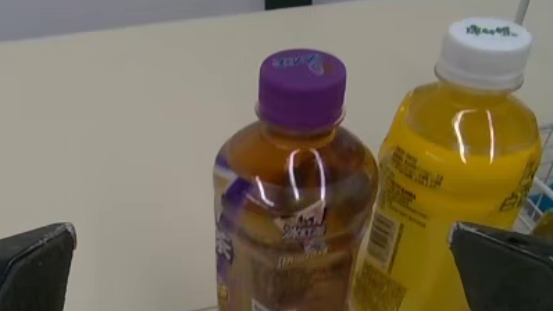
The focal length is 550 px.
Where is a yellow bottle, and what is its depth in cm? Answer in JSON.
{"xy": [460, 152], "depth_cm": 20.2}
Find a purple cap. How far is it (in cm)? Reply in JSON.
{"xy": [300, 79], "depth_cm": 18.0}
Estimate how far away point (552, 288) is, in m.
0.073
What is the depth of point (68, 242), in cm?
9.7
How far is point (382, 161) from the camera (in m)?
0.234
